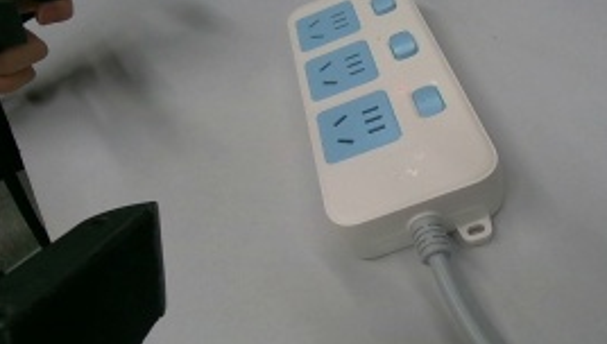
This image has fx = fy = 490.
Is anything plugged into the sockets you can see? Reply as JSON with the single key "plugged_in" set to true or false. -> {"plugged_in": false}
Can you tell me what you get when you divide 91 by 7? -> It's 13.
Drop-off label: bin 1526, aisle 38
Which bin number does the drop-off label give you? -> The label gives bin 1526.
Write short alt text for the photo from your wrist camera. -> A white power strip with blue sockets and switches lies on a pale surface.
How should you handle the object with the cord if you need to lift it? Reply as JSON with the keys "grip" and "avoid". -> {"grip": "hold the rigid casing by its long sides", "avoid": "pulling on the cord or poking into the sockets"}
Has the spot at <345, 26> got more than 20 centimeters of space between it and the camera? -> Yep
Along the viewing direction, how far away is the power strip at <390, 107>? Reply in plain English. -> About 21.5 centimeters from the camera.
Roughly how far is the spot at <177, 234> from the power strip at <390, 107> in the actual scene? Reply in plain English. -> It's about 12.8 centimeters.
